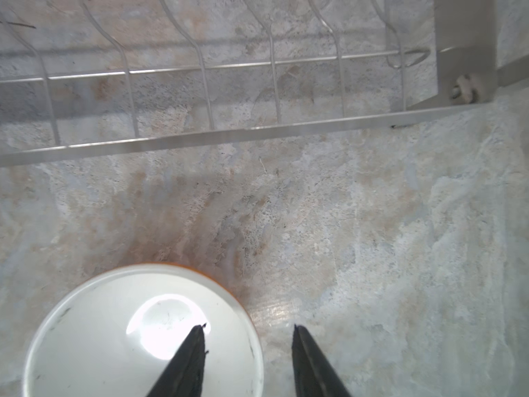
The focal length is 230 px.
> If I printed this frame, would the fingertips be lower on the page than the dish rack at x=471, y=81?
yes
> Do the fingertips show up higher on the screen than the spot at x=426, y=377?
yes
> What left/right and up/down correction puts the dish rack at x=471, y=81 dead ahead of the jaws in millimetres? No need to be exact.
118 right, 88 up
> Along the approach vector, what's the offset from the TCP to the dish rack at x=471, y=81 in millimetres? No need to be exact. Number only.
72
